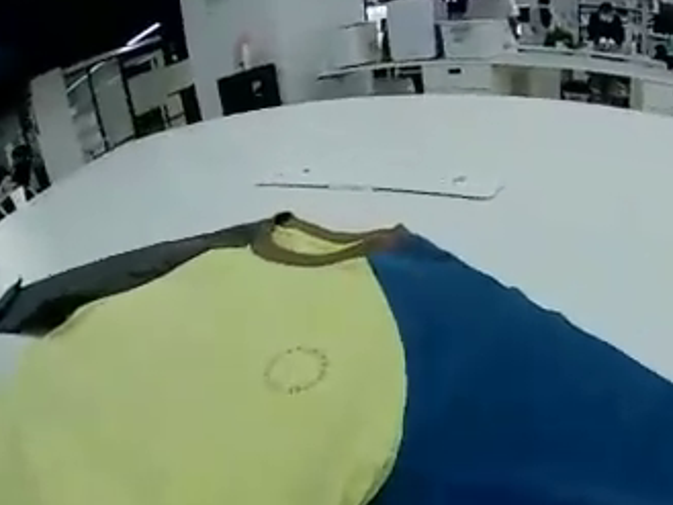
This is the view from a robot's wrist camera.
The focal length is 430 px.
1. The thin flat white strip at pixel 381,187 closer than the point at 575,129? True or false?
true
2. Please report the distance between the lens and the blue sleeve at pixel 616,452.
12.4 centimetres
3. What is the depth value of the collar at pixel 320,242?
33.1 centimetres
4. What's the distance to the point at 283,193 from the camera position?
47.2 centimetres
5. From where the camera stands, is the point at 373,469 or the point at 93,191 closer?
the point at 373,469
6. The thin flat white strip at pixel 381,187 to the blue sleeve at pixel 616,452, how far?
33.5 centimetres
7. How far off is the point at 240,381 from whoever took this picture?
21.1 centimetres
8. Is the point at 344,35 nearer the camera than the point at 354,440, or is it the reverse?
the point at 354,440
